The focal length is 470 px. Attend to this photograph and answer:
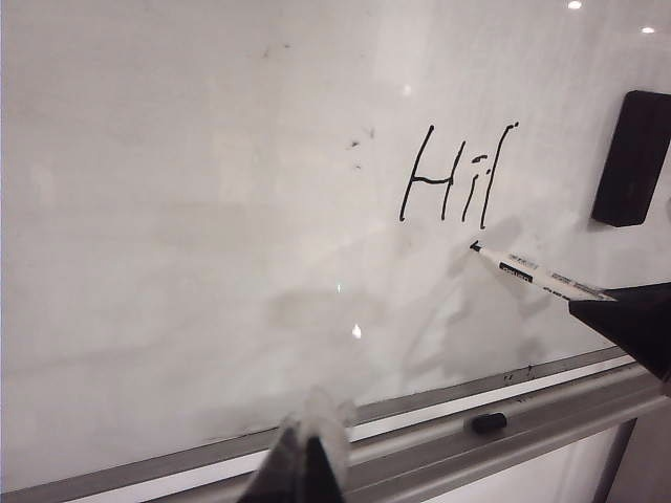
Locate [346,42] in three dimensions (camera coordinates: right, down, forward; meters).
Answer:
(0.001, -0.129, 0.292)

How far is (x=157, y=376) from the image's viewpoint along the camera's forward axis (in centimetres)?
31.5

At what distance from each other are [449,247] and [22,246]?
0.298 m

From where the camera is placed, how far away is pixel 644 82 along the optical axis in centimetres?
44.6

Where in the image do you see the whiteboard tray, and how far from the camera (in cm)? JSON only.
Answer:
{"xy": [419, 454], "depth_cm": 43.4}

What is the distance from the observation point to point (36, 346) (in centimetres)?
27.1

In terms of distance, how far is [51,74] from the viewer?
8.97 inches

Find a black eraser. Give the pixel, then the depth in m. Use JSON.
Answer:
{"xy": [632, 157], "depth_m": 0.451}

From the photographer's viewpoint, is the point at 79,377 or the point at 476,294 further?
the point at 476,294

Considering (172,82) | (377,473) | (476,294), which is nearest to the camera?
(172,82)

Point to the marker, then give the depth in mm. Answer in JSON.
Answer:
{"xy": [537, 274], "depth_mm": 381}

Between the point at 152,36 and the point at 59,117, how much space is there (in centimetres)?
6.2

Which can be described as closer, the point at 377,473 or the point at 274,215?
the point at 274,215

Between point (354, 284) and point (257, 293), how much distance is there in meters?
0.079

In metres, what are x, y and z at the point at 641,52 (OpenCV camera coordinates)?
(0.267, -0.180, 0.429)

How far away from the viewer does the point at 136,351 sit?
30.1 centimetres

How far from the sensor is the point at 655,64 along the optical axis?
44.6 cm

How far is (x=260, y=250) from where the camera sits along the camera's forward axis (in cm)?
31.7

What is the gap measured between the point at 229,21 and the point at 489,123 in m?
0.210

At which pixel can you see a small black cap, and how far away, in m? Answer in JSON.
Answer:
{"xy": [486, 423], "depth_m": 0.477}

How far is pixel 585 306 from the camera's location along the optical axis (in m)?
0.344
